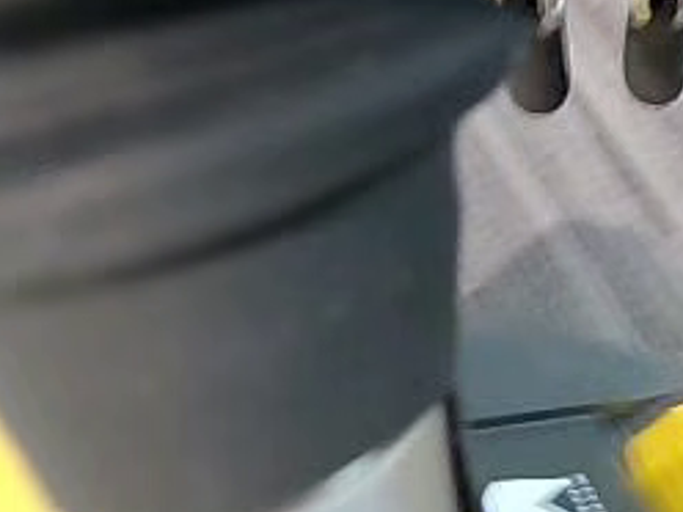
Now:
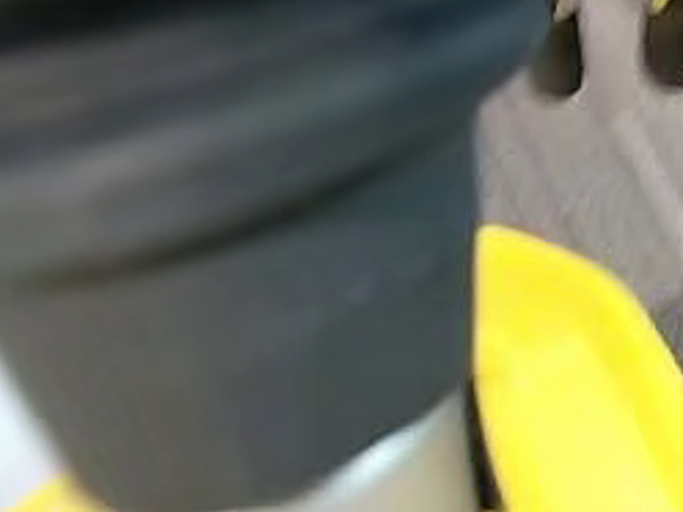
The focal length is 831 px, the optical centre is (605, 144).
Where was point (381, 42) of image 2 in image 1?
on the gripper
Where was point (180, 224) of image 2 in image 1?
on the gripper
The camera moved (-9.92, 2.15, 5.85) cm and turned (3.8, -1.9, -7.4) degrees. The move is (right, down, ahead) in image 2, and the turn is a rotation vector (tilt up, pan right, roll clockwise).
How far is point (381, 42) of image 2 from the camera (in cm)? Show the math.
Same point in image 1: it moves with the camera, so can't triangulate
Depth ≈ 5.3 cm
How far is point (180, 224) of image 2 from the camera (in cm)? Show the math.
Same point in image 1: it moves with the camera, so can't triangulate
Depth ≈ 5.0 cm
